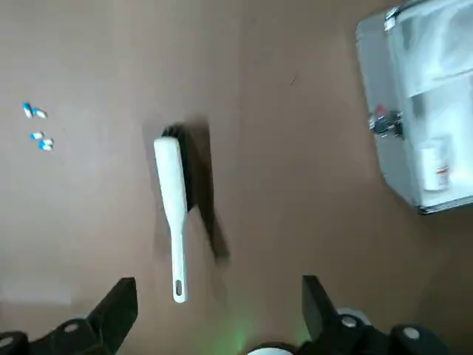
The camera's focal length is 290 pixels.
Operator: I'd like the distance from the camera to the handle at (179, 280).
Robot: Approximately 46.7 cm.
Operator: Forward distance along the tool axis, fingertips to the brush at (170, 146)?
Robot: Approximately 27.4 cm.
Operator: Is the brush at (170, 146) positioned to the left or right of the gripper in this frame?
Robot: Left.
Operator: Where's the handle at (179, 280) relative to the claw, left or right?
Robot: Left.
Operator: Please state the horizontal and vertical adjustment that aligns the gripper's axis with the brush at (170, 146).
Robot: Left 9.1 cm, up 7.1 cm.
